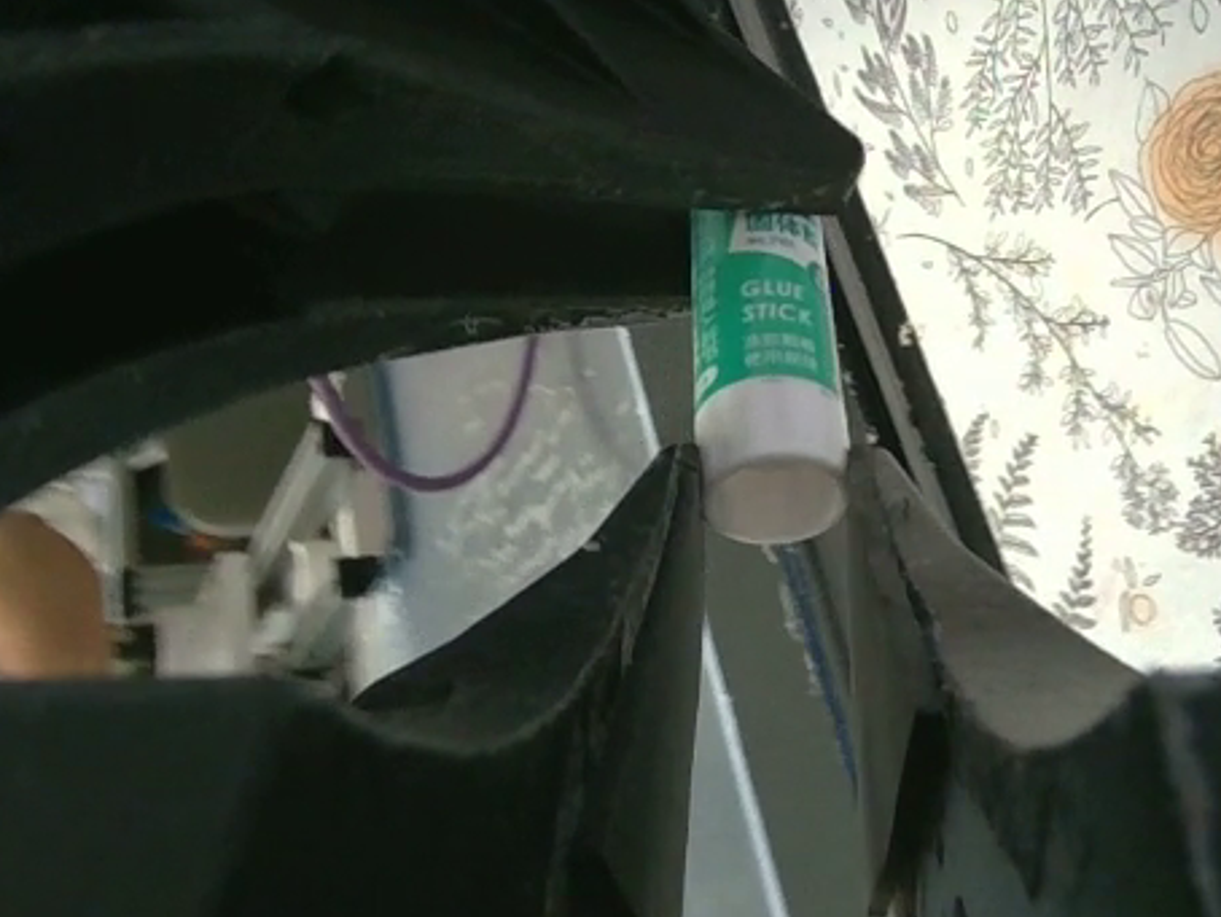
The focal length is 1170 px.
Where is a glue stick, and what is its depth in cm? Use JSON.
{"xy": [767, 380], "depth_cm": 14.4}
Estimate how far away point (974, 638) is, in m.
0.08
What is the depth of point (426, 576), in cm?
71.1
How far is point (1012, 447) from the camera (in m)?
0.34
